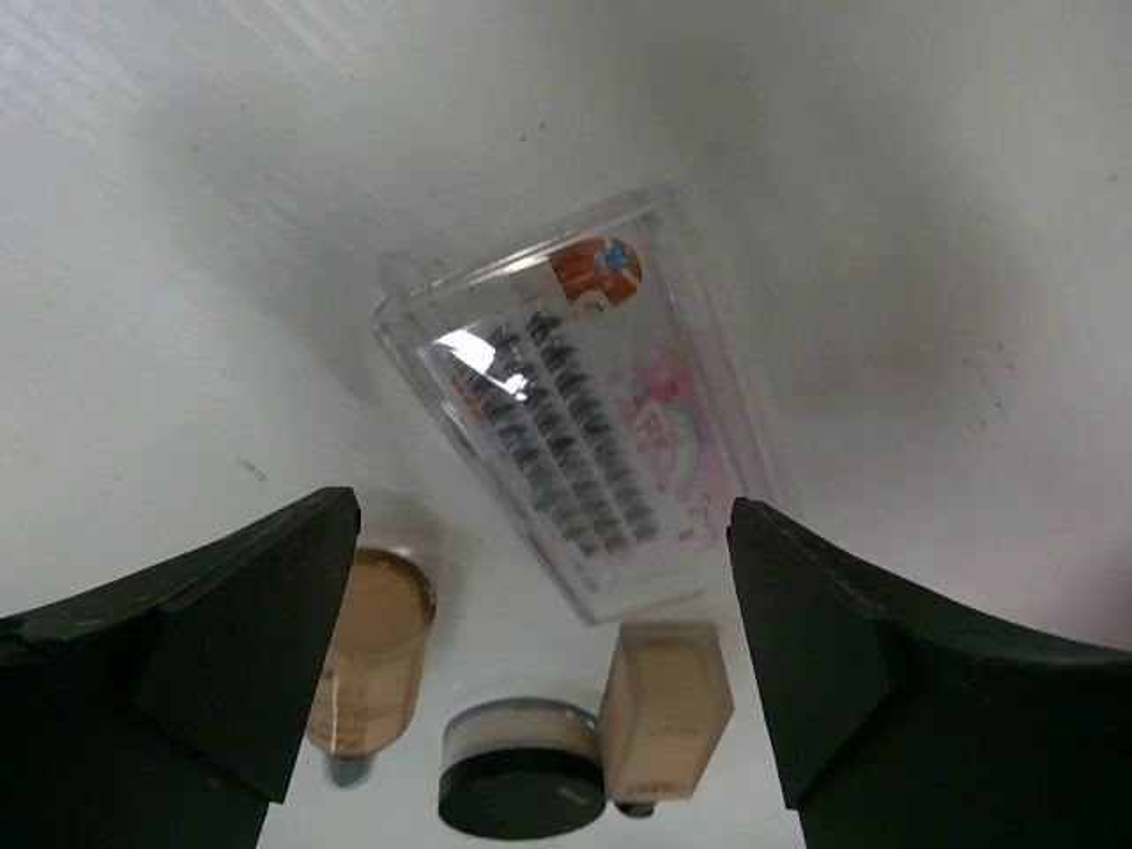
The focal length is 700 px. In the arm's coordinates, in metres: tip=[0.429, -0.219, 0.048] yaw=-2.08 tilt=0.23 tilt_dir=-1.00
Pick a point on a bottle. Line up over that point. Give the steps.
Bottle: pixel (665, 706)
Going straight down, the gripper lands at: (530, 435)
Offset right in the image ≈ 0.035 m
Offset up in the image ≈ -0.088 m
Image right, in the arm's axes = (cos(yaw), sin(yaw)) = (cos(-2.08), sin(-2.08)) = (-0.487, -0.873)
Image up, in the arm's axes = (-sin(yaw), cos(yaw)) = (0.873, -0.487)
Move = offset right × image right + offset up × image up = 0.035 × (-0.487, -0.873) + (-0.088) × (0.873, -0.487) = (-0.094, 0.012) m
New position = tip + move = (0.429, -0.219) + (-0.094, 0.012) = (0.335, -0.207) m
Length of the move = √((-0.094)² + 0.012²) = 0.095 m
Lined up to begin with (within 0.02 m)? 0.095 ≥ 0.02, so no
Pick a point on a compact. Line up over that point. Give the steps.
Compact: pixel (520, 779)
Going straight down, the gripper lands at: (530, 435)
Offset right in the image ≈ -0.009 m
Offset up in the image ≈ -0.133 m
Image right, in the arm's axes = (cos(yaw), sin(yaw)) = (cos(-2.08), sin(-2.08)) = (-0.487, -0.873)
Image up, in the arm's axes = (-sin(yaw), cos(yaw)) = (0.873, -0.487)
Move = offset right × image right + offset up × image up = -0.009 × (-0.487, -0.873) + (-0.133) × (0.873, -0.487) = (-0.112, 0.073) m
New position = tip + move = (0.429, -0.219) + (-0.112, 0.073) = (0.317, -0.146) m
Length of the move = √((-0.112)² + 0.073²) = 0.134 m
Lined up to begin with (within 0.02 m)? 0.134 ≥ 0.02, so no
